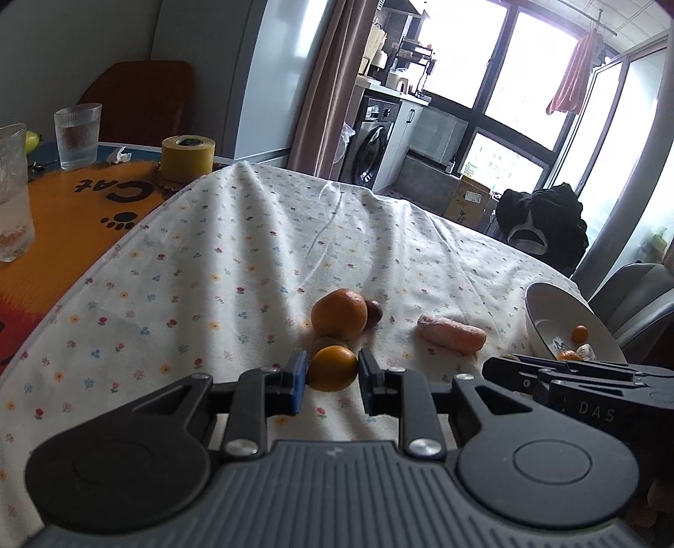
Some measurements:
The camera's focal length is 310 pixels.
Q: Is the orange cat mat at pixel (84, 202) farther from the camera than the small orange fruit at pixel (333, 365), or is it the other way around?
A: orange cat mat
